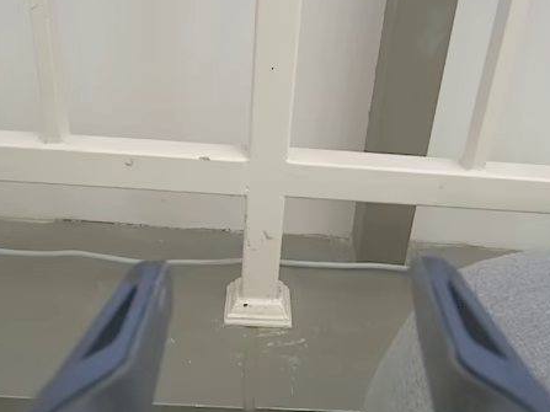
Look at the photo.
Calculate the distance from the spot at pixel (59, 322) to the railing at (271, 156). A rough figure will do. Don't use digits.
twenty-eight centimetres
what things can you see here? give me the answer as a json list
["white railing", "thin pale cable", "grey floor", "white wall", "grey vertical strip", "grey fabric-like object", "gripper fingers"]
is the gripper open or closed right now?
the gripper is open.
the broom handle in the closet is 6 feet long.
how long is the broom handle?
6 feet
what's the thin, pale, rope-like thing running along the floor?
a cable or cord
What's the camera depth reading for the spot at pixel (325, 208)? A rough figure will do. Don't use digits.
eighty-seven centimetres
